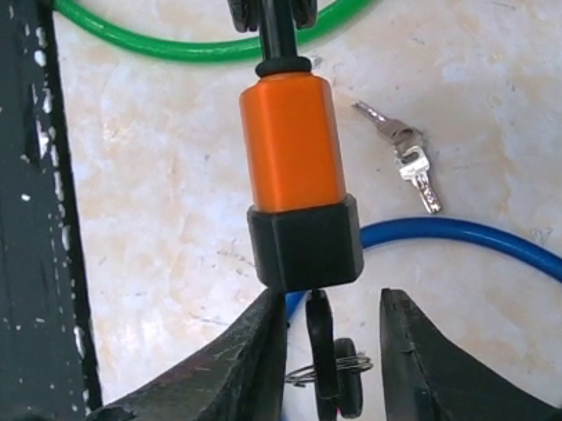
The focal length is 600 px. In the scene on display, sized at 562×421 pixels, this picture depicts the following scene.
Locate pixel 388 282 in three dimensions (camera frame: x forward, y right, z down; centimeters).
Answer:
(33.5, 6.2, 4.1)

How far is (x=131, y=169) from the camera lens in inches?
15.16

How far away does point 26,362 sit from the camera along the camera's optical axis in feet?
1.209

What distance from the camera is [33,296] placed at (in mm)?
377

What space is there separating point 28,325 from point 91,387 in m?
0.055

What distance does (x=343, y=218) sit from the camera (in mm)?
113

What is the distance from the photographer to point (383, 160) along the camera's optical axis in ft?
1.154

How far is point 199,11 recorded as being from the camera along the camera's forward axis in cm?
40.1

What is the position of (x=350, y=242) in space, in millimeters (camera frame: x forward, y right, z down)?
(114, 13, 6)

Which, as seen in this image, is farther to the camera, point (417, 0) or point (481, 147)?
point (417, 0)

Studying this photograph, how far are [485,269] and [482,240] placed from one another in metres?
0.018

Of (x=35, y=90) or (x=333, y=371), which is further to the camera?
(x=35, y=90)

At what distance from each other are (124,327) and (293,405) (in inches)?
4.32

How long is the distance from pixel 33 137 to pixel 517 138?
0.991 feet

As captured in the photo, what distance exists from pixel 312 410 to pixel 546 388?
0.128 metres

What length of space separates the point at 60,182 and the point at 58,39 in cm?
10.1

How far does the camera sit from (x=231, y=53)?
382 millimetres

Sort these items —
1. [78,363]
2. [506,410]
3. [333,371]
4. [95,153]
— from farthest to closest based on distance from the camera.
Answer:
1. [95,153]
2. [78,363]
3. [333,371]
4. [506,410]

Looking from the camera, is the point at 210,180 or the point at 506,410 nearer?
the point at 506,410

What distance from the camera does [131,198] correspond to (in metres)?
0.381

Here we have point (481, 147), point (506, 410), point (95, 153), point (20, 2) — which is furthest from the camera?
point (20, 2)

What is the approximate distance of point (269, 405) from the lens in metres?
0.105

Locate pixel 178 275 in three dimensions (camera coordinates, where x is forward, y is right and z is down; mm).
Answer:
(363, -59, 39)
